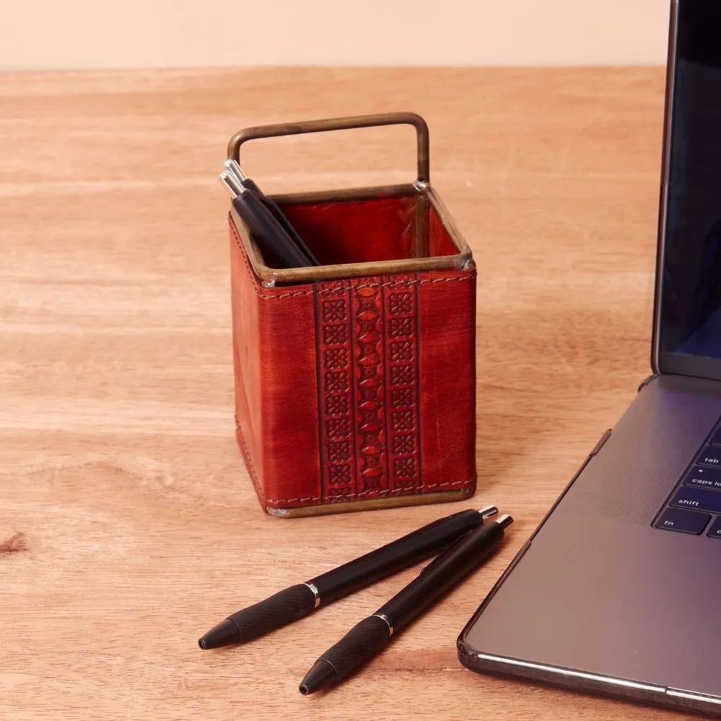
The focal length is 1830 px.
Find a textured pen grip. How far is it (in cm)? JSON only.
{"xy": [275, 611], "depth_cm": 62.0}
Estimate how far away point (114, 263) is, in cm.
93.4
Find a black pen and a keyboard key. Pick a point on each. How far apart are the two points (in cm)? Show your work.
Black pen: at (342, 579), depth: about 63.8 cm
Keyboard key: at (683, 521), depth: about 64.2 cm
Difference in the image plane: about 12.1 cm
Depth difference = 64.2 - 63.8 = 0.4 cm
Distance = sqrt(difference in the image plane^2 + depth difference^2) = sqrt(12.1^2 + 0.4^2) = 12.1 cm
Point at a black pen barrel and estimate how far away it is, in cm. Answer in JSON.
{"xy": [397, 555], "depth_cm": 65.0}
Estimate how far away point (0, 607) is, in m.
0.636
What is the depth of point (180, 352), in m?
0.832
